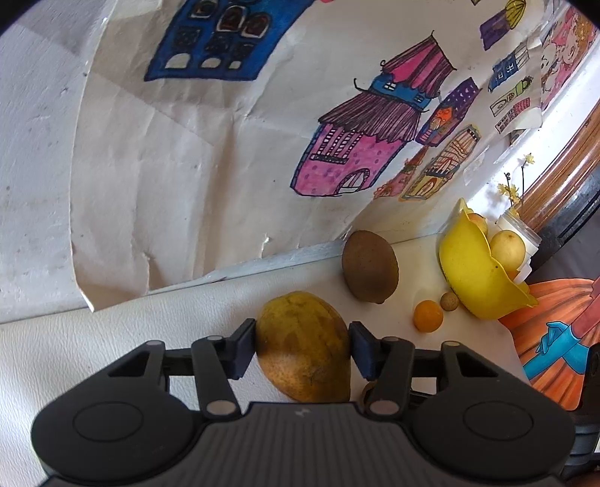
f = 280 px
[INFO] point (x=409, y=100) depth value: 0.125 metres.
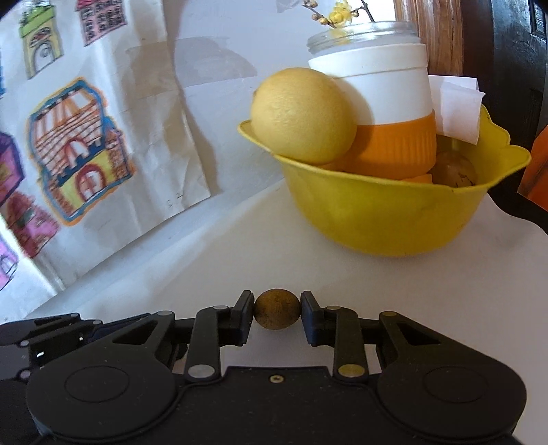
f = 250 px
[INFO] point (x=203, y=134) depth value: 0.214 metres.
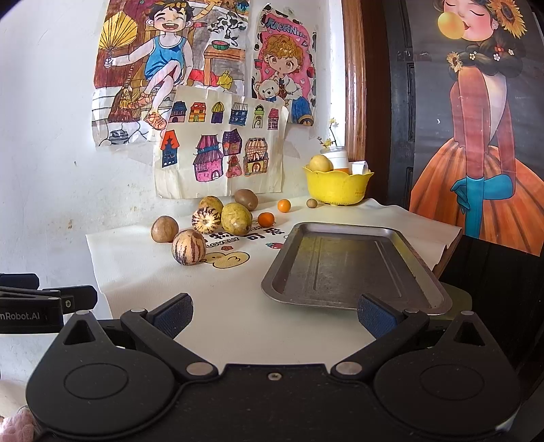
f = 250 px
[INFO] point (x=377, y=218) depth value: 0.600 metres.
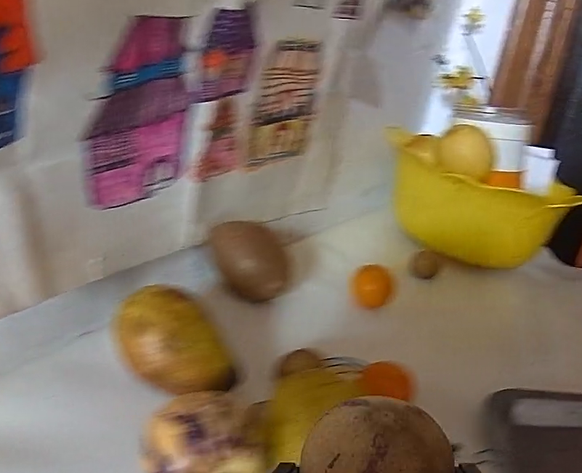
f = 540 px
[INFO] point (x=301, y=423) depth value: 0.210 metres.
